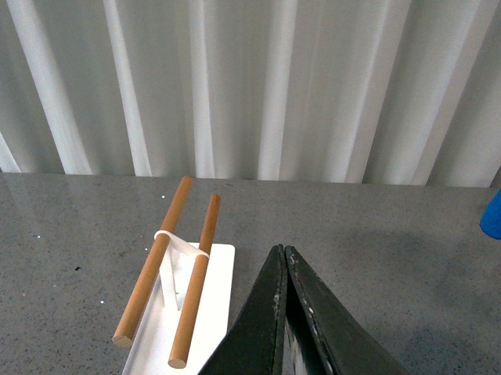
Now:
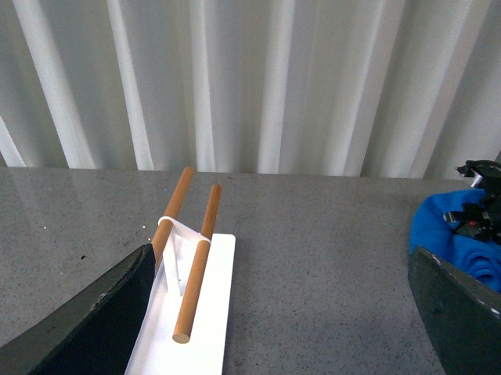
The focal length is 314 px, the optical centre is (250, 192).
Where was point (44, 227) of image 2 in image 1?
[38, 236]
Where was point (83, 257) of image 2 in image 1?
[77, 268]
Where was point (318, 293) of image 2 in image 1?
hidden
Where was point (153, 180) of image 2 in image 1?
[151, 187]
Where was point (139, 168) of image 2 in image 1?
[137, 174]
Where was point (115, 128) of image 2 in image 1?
[112, 133]
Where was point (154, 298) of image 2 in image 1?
[150, 313]
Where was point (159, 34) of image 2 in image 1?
[157, 38]
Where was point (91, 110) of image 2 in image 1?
[88, 115]
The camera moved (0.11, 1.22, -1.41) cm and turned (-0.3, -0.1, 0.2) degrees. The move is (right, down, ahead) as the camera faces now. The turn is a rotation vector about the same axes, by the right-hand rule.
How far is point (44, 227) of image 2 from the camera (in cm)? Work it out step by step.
Same point in image 1: (38, 236)
Lens distortion: small
With the camera's turn undone = (38, 236) rotated by (0.3, 0.1, -0.2) degrees = (39, 235)
Disparity in y = 235 − 227 = 8 px, too small to triangulate
Depth by eye ≈ 53.0 cm
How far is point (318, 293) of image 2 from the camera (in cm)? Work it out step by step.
Same point in image 1: hidden, so can't triangulate
Depth by eye ≈ 43.2 cm
